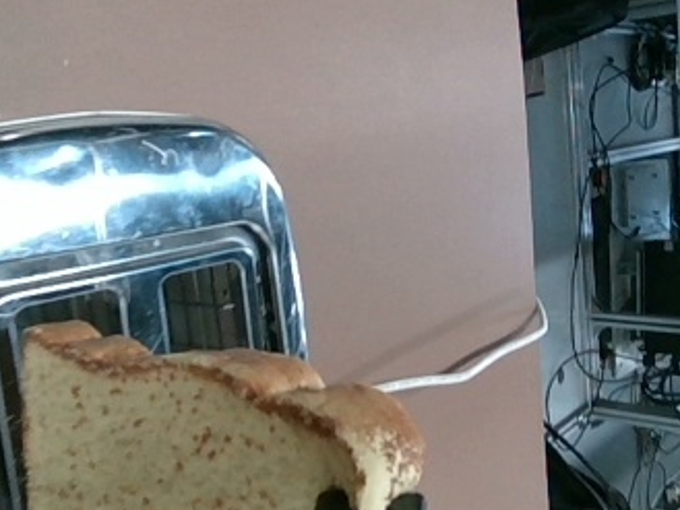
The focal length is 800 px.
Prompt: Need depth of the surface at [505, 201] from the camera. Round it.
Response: Approximately 30 in

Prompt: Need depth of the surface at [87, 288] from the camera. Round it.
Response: Approximately 10 in

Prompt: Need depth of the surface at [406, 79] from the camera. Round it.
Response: Approximately 26 in

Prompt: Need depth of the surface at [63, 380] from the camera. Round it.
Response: Approximately 8 in

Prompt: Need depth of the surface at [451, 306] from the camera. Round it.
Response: Approximately 28 in

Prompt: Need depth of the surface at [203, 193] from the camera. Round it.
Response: Approximately 11 in

